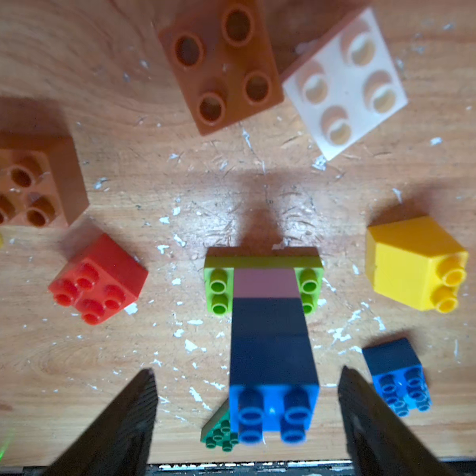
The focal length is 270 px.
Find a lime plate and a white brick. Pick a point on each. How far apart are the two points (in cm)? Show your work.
Lime plate: at (218, 285), depth: about 14.1 cm
White brick: at (346, 81), depth: about 8.8 cm
Offset in the image plane: about 8.7 cm
Depth offset = 14.1 - 8.8 = 5.3 cm
Straight-line distance = sqrt(offset in the image plane^2 + depth offset^2) = sqrt(8.7^2 + 5.3^2) = 10.2 cm
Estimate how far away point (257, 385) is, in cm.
9.2
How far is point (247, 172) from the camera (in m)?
0.12
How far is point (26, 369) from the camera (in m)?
0.20
